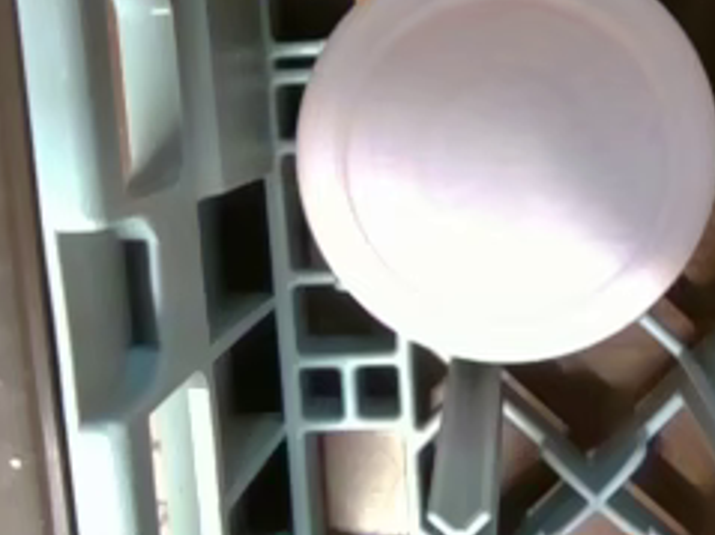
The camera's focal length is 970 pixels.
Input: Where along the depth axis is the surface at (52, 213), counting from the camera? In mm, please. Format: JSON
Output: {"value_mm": 147}
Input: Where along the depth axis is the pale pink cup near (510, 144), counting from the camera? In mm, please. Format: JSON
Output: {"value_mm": 124}
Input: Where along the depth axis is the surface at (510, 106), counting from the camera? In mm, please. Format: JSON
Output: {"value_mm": 123}
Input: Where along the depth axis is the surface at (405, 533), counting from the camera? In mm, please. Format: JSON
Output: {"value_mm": 255}
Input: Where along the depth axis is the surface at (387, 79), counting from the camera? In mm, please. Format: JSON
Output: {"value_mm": 127}
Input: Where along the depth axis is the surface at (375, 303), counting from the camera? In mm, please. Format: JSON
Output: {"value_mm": 134}
